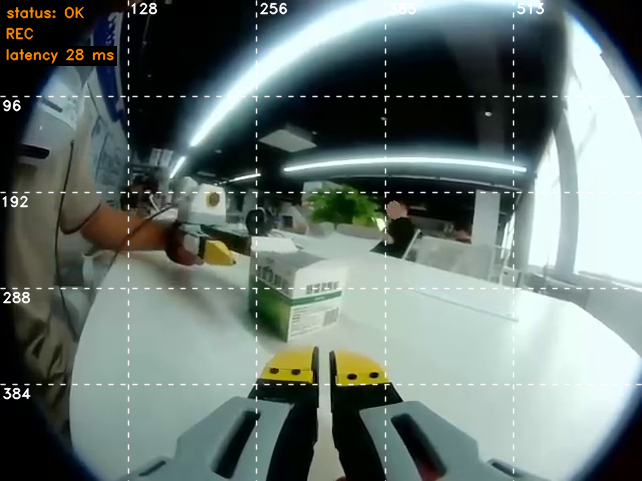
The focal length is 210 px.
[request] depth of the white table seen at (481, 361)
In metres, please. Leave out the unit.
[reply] 0.17
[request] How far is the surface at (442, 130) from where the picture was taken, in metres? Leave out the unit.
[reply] 2.55
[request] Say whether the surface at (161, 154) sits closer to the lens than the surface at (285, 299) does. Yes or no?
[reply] No.
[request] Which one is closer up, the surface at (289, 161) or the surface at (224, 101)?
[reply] surface at (224, 101)
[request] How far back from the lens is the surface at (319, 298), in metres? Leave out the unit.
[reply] 0.21
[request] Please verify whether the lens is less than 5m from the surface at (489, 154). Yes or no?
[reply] Yes.
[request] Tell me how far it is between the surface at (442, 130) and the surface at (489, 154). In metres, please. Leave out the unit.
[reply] 1.04
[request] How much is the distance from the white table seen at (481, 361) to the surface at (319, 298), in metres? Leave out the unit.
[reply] 0.20
